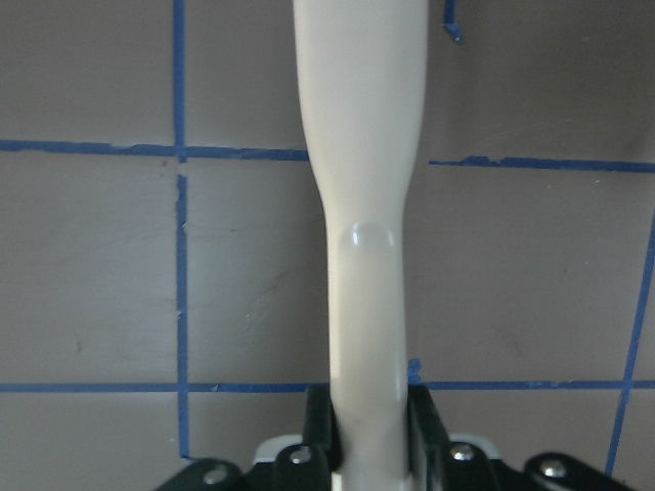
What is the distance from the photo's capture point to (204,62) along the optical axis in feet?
1.409

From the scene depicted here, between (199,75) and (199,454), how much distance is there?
38.9 cm

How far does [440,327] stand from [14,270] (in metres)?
0.426

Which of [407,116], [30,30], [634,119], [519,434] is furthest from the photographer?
[519,434]

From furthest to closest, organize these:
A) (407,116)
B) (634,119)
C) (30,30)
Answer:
(634,119) → (30,30) → (407,116)

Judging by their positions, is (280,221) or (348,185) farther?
(280,221)

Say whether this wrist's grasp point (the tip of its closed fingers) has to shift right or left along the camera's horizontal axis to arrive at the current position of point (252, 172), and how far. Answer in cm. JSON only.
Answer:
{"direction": "left", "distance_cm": 8.7}

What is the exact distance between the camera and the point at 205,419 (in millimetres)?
503

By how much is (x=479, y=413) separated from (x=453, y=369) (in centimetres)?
6.3

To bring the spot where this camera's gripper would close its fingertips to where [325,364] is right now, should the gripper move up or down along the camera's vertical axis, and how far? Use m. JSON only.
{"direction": "down", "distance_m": 0.066}

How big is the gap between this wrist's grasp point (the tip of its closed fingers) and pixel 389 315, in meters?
0.043

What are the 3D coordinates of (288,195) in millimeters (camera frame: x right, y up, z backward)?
(-41, 50, -460)

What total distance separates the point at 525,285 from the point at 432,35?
267 mm

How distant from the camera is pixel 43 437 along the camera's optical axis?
19.44 inches

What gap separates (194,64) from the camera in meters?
0.429

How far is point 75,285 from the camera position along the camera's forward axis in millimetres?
463

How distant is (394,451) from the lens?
138 mm

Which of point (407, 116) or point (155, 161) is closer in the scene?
point (407, 116)

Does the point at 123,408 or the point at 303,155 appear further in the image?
the point at 123,408

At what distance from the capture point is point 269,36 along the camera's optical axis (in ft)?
1.406

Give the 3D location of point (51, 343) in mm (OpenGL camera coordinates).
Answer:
(-278, -96, -474)

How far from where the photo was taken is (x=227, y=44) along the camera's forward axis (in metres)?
0.428

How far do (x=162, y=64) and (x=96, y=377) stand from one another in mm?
316

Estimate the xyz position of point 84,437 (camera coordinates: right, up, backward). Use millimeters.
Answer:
(-258, -200, -497)

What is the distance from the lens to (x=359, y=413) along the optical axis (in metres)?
0.138

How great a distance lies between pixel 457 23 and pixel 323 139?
362 millimetres

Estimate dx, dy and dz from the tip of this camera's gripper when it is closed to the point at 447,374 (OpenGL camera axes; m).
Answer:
(0.114, -0.080, -0.350)
